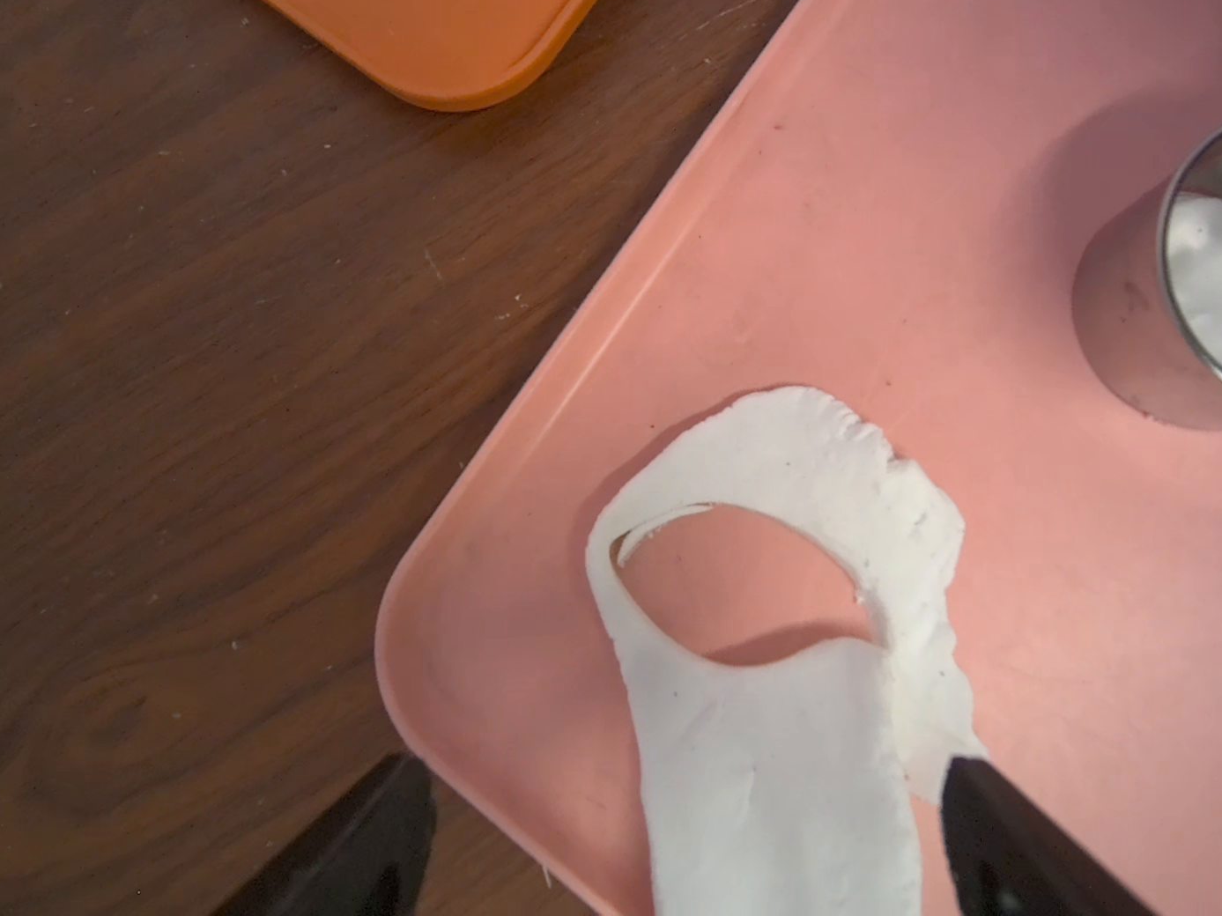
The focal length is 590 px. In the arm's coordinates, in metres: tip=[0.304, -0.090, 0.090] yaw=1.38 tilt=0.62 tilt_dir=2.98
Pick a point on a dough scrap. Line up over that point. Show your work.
Dough scrap: at (774, 591)
Spot straight below the gripper: (682, 633)
Error right in the image ≈ 0.026 m
Error up in the image ≈ 0.010 m
Image right, in the arm's axes = (cos(yaw), sin(yaw)) = (cos(1.38), sin(1.38)) = (0.190, 0.982)
Image up, in the arm's axes = (-sin(yaw), cos(yaw)) = (-0.982, 0.190)
Move = error right · image right + error up · image up = 0.026 · (0.190, 0.982) + 0.010 · (-0.982, 0.190) = (-0.005, 0.027) m
Target = tip + move = (0.304, -0.090) + (-0.005, 0.027) = (0.299, -0.063) m
Distance to move = √((-0.005)² + 0.027²) = 0.027 m
Lined up before the move (within 0.02 m)? 0.027 ≥ 0.02, so no
